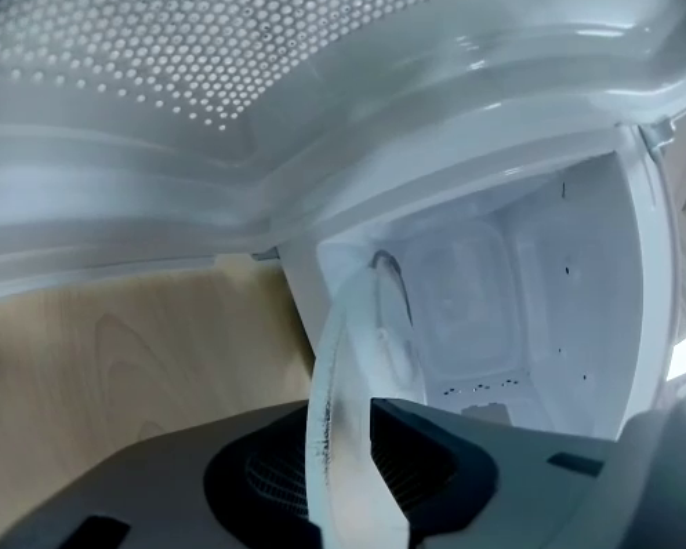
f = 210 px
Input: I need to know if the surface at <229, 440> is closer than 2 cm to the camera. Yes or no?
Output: No.
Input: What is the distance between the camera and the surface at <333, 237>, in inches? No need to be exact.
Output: 5 in.
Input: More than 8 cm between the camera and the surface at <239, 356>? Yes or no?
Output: Yes.
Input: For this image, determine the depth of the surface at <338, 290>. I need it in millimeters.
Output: 138 mm.
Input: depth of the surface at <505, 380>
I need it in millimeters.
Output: 281 mm.
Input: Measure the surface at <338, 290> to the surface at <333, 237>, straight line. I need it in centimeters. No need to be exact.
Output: 4 cm.
